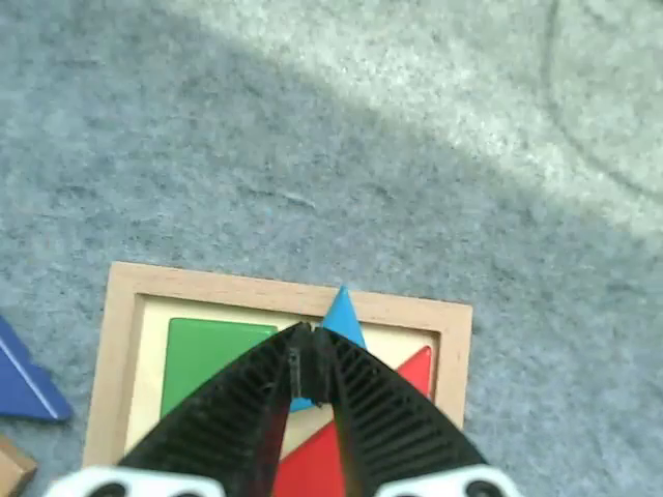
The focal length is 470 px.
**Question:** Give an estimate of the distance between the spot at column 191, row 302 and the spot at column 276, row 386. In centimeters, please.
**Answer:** About 7.2 centimeters

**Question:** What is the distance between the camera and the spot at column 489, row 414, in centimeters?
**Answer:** About 15.4 centimeters

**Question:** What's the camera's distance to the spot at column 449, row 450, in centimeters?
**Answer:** About 8.3 centimeters

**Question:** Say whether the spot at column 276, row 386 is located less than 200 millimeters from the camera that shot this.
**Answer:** Yes

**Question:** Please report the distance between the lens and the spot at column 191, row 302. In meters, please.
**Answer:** About 0.160 meters

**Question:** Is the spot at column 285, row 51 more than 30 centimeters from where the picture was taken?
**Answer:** No

